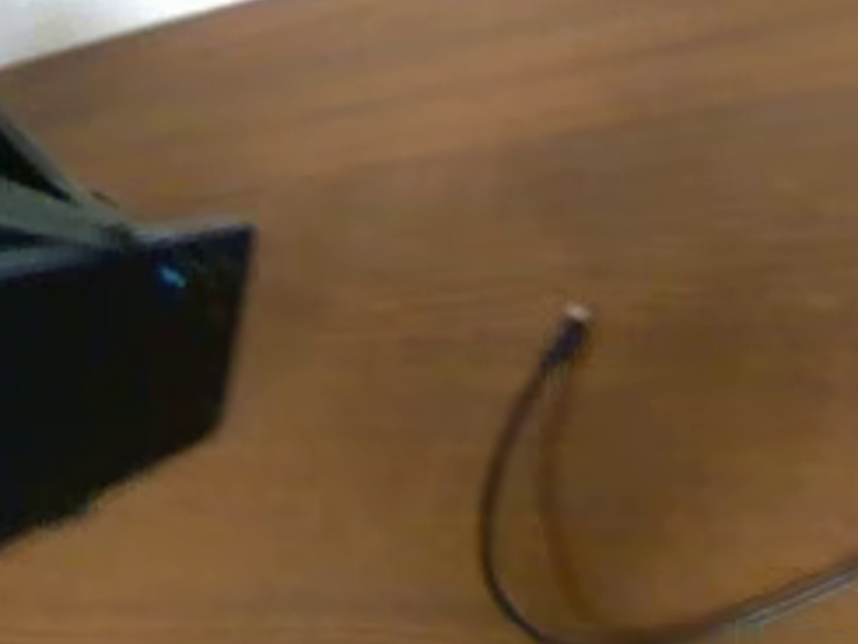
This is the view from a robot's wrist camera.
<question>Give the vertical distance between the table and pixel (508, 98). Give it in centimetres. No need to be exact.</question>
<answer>It's 0 cm up.</answer>
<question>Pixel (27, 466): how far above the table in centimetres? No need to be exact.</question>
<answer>It's 19 cm up.</answer>
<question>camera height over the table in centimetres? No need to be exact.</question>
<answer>The camera is at 36 cm.</answer>
